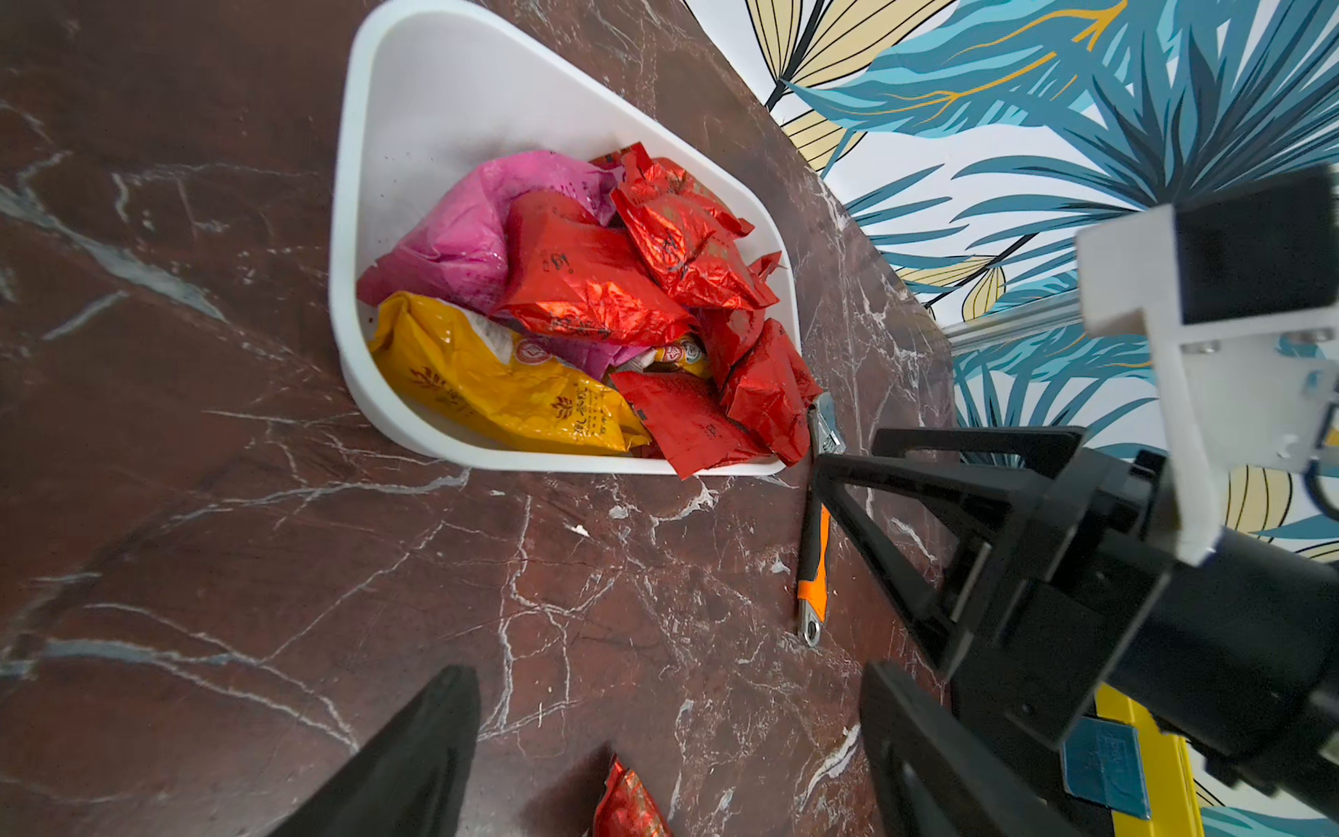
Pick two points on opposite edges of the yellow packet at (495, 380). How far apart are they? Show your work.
Actual span ≈ 9.9 cm
Edge pixels: (378, 326), (635, 446)
Apparent span = √((635 - 378)² + (446 - 326)²) = 284 px
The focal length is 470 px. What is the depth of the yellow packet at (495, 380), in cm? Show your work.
Distance = focal length × actual span / apparent span = 470 × 9.9 / 284 = 16.4 cm
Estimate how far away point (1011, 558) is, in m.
0.135
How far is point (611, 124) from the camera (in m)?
0.225
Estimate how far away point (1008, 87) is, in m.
0.457
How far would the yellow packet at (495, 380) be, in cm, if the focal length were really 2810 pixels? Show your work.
Distance = focal length × actual span / apparent span = 2810 × 9.9 / 284 = 98.0 cm
